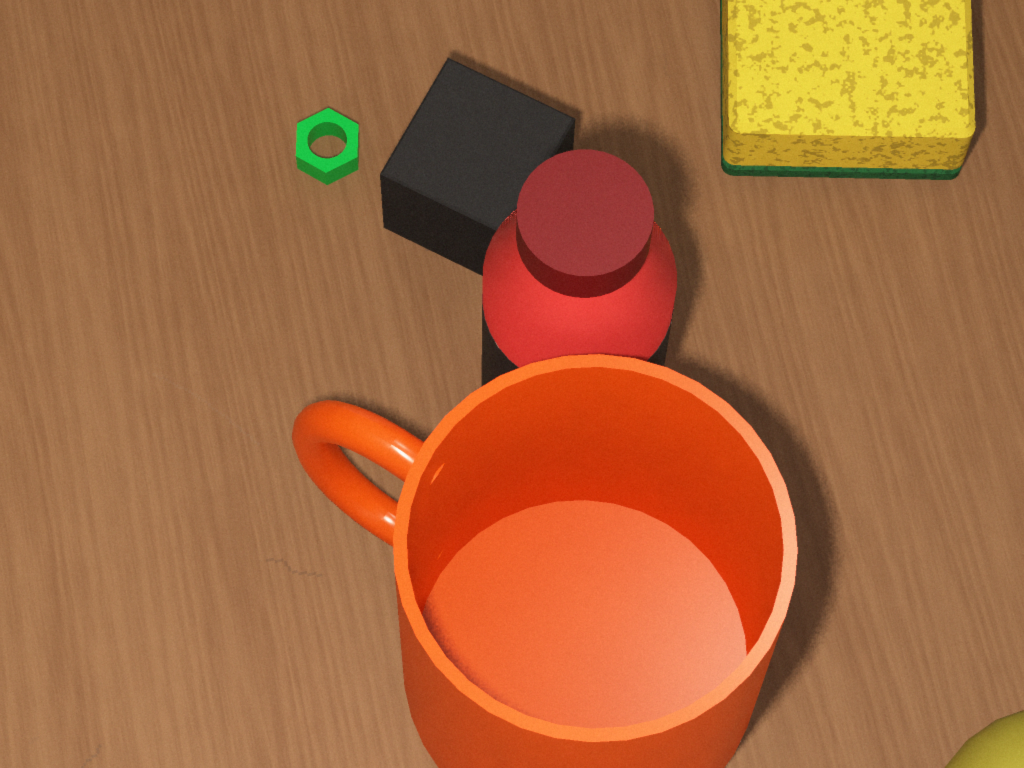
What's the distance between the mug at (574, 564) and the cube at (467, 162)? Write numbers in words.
ten centimetres
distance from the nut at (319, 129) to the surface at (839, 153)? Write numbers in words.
fourteen centimetres
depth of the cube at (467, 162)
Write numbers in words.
seventy-nine centimetres
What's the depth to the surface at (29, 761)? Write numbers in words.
seventy-eight centimetres
